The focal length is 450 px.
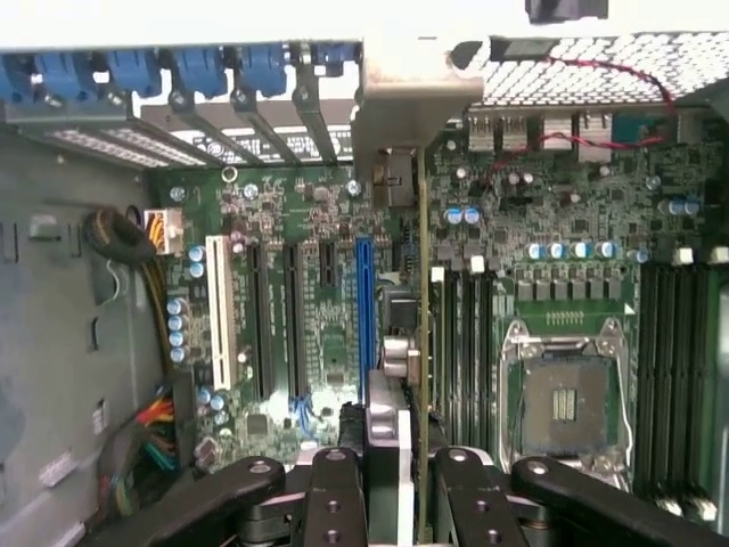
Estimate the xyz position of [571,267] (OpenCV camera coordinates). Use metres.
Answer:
(0.120, -0.007, 0.257)

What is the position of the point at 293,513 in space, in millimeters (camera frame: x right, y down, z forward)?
(-15, 49, 94)

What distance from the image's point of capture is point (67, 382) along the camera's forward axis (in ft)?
0.605

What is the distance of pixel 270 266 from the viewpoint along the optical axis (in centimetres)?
25.7

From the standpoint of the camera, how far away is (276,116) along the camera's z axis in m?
0.159

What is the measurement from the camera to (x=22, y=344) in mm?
160

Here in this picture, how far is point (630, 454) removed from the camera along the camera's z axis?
10.43 inches

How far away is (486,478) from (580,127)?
191 millimetres

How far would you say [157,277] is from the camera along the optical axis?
25.1cm

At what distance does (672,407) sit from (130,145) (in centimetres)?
31.9

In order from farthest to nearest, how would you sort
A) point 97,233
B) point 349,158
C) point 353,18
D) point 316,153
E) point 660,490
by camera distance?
1. point 660,490
2. point 349,158
3. point 316,153
4. point 97,233
5. point 353,18

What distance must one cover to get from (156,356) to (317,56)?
19.5 centimetres

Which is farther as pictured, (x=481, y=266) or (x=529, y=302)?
(x=529, y=302)

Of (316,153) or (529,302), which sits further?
(529,302)

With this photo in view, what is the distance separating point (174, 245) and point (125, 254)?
45mm

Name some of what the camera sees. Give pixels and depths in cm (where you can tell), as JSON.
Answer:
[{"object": "motherboard", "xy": [284, 204], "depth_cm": 25.4}, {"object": "gpu", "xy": [420, 341]}]

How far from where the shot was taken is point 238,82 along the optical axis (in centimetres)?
14.1

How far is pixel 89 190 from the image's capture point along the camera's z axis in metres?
0.200
